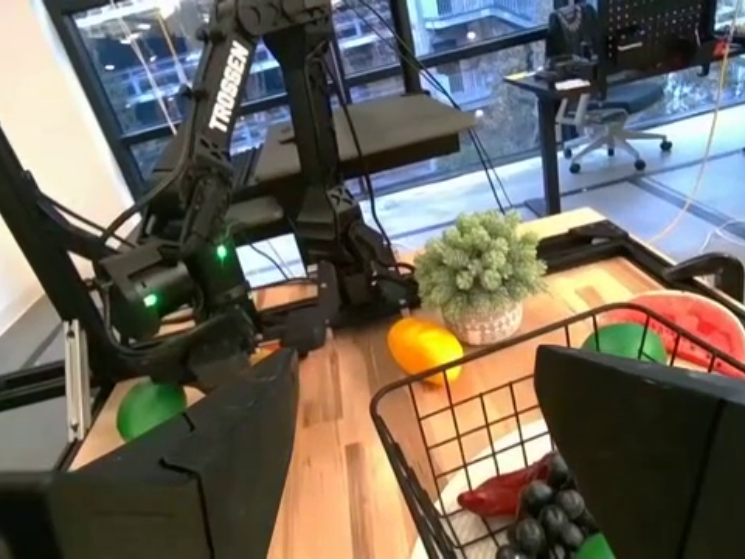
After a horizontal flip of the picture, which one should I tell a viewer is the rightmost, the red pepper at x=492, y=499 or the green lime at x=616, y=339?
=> the red pepper
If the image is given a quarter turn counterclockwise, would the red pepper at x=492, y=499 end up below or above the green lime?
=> below
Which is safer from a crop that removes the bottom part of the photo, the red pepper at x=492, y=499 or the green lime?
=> the green lime
